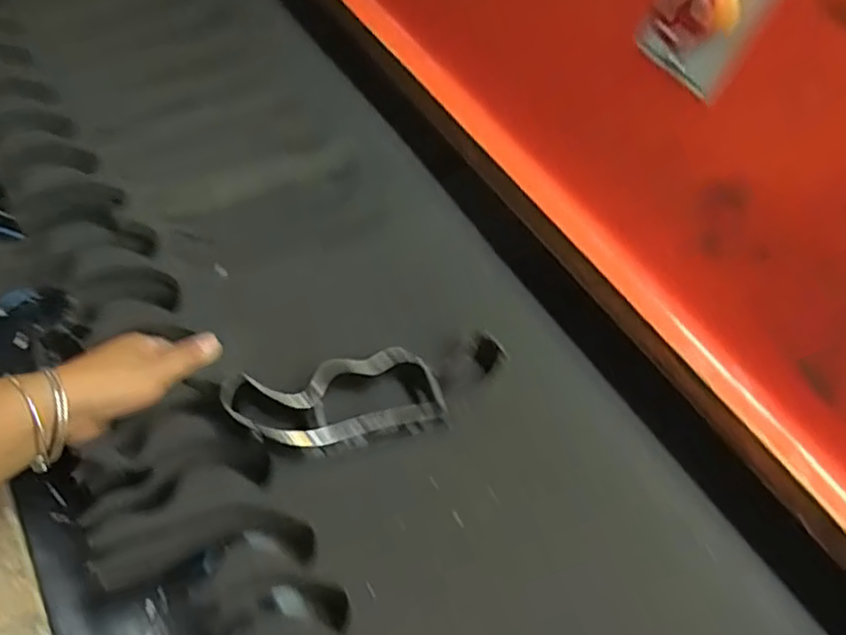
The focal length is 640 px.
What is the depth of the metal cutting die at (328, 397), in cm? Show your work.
Edge pixels: (234, 421), (441, 384)
Actual size: about 15.2 cm
Size in pixels = sqrt((441 - 234)^2 + (421 - 384)^2) = 210 px
Depth = focal length * actual size / size in pixels = 640 * 15.2 / 210 = 46.3 cm
